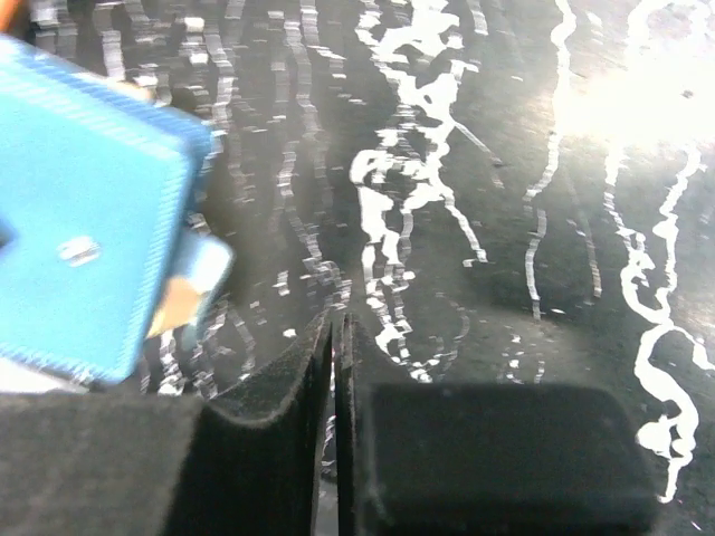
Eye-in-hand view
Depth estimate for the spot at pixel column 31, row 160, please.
12.7 cm
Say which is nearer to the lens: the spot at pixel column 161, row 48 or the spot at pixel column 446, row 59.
the spot at pixel column 446, row 59
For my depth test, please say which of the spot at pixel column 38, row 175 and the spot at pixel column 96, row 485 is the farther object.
the spot at pixel column 38, row 175
